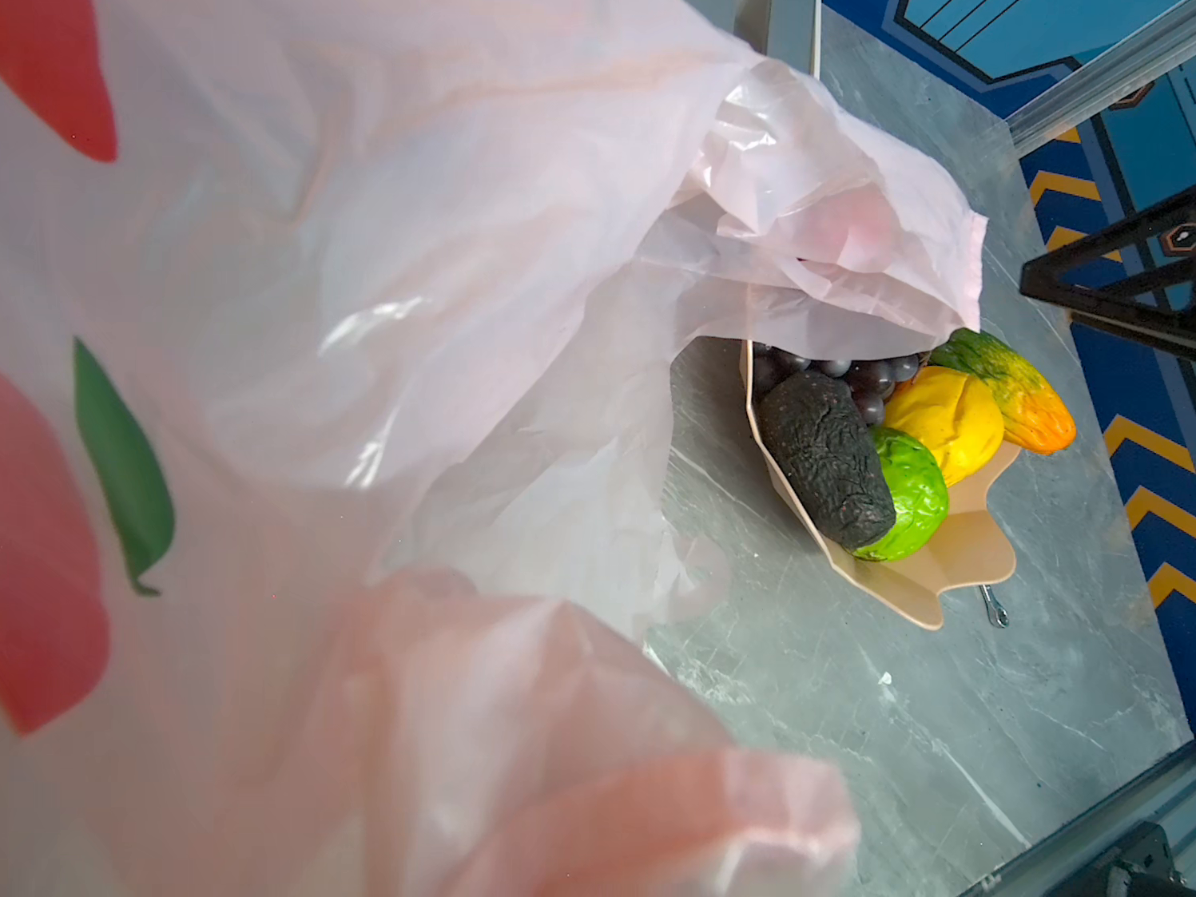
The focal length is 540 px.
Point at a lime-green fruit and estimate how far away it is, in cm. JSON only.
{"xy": [912, 472], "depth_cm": 29.4}
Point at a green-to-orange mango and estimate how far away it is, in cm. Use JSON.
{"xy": [1040, 426], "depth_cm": 34.2}
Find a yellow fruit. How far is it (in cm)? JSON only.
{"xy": [944, 409], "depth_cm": 33.6}
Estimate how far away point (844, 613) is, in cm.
34.6
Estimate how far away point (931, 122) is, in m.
0.596
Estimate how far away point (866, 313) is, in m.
0.203
